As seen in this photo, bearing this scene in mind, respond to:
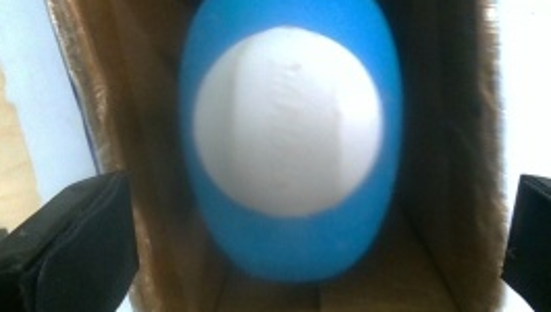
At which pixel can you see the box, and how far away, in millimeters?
(443, 148), 130 millimeters

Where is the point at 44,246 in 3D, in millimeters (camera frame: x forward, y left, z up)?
(68, 35, -14)

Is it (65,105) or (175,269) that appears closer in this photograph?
(175,269)

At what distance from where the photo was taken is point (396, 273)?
153 millimetres

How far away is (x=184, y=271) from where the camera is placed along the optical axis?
0.15 m

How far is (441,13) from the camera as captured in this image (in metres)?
0.12

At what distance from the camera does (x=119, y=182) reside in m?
0.09

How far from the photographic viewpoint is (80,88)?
0.361ft

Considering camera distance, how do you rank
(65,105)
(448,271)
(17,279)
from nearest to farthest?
(17,279)
(448,271)
(65,105)

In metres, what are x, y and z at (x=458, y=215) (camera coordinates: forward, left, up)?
(0.125, -0.051, -0.017)

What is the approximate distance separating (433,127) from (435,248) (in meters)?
0.04

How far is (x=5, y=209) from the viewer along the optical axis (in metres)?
0.31

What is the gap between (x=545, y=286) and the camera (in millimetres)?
84

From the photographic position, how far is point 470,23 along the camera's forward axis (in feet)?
0.34

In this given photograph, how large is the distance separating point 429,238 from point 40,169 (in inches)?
9.91

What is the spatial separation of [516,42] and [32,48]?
0.28m

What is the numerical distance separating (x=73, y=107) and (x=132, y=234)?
0.22 meters

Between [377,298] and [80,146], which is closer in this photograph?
[377,298]
